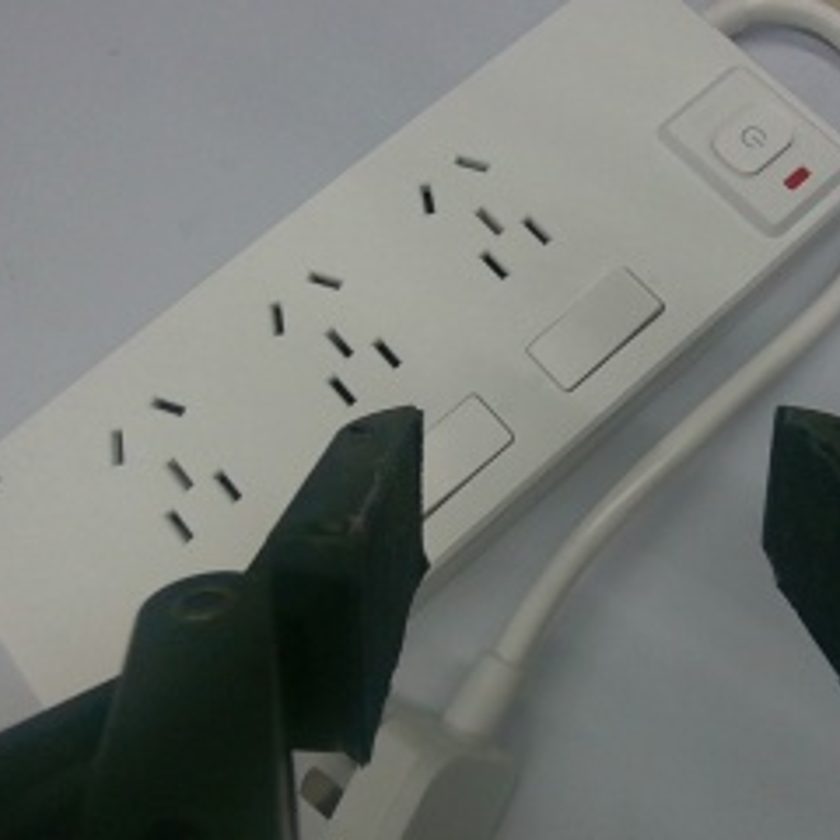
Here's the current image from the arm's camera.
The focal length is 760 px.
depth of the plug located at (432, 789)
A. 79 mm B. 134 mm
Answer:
B.
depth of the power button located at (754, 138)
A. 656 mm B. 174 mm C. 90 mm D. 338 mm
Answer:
B.
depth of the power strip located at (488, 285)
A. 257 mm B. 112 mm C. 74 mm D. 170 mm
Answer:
D.
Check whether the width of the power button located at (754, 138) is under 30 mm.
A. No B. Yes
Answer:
B.
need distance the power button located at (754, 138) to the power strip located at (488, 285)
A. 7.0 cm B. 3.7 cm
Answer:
A.
